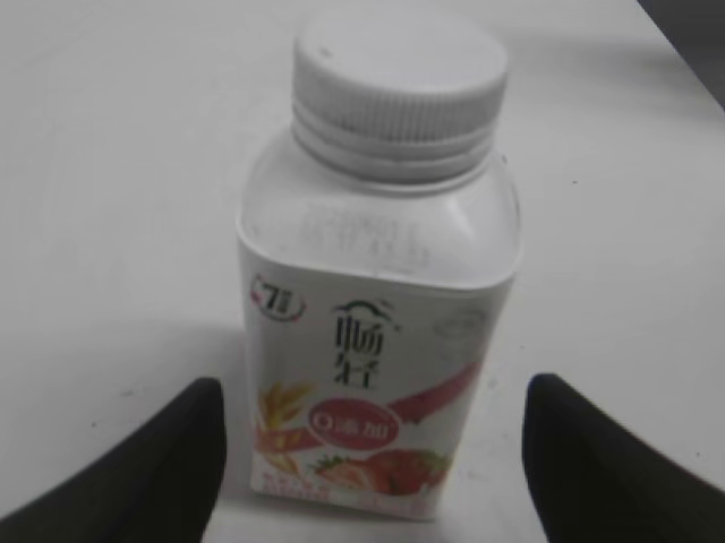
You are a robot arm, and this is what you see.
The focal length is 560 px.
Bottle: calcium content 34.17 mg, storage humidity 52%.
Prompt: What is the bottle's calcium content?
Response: The bottle's calcium content is 34.17 mg.

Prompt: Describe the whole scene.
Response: A white squarish bottle with a ribbed screw cap stands upright on a plain, pale surface. Its label has Chinese characters, a pink oval, strawberries and grain. Two dark, blurry gripper fingers reach in from the lower left and right.

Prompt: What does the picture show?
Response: A white plastic bottle with a strawberry-decorated label stands on a pale surface between two dark gripper fingers.

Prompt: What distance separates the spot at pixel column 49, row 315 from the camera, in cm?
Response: 20.9 centimeters.

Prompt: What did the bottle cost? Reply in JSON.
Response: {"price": null, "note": "can't tell from the photo"}

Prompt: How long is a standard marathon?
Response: A standard marathon is about 42.2 kilometres long.

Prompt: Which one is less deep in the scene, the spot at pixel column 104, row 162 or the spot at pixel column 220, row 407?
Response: The spot at pixel column 220, row 407.

